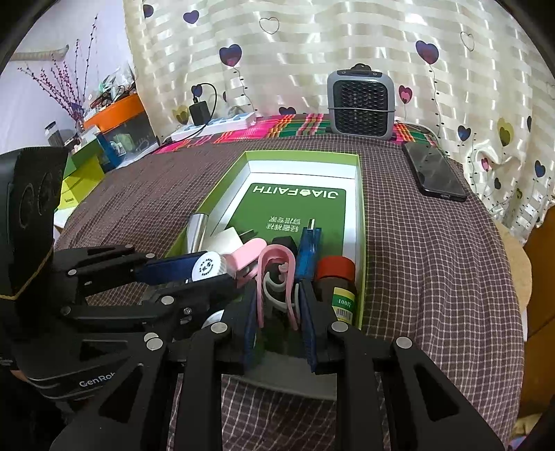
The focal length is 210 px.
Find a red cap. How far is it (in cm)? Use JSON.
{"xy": [334, 265], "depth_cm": 13.3}
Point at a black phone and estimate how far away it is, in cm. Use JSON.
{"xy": [436, 179], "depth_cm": 22.0}
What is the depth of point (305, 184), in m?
0.252
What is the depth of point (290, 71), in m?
0.418
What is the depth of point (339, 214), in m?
0.208
